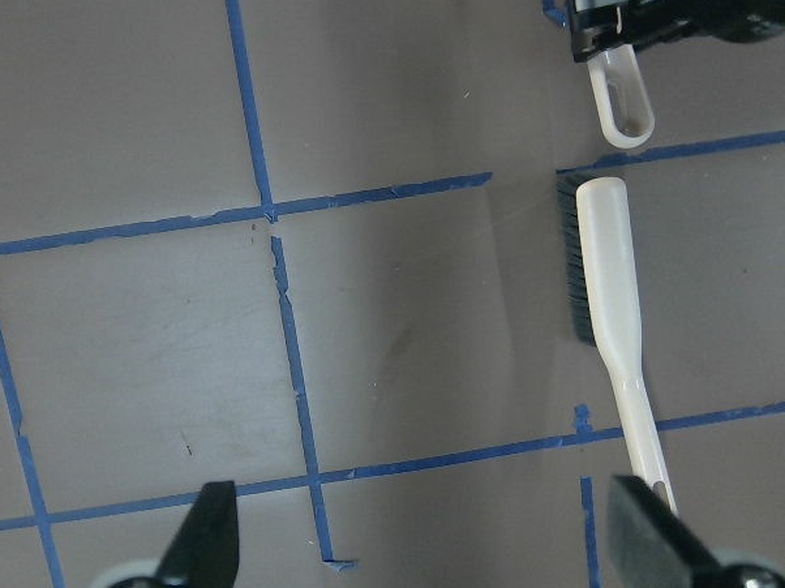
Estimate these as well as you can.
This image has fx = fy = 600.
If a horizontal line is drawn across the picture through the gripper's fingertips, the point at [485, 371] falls above it.
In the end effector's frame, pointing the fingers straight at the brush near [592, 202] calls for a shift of 15 centimetres to the right and 8 centimetres up.
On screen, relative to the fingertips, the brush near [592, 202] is higher.
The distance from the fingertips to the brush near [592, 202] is 35 centimetres.
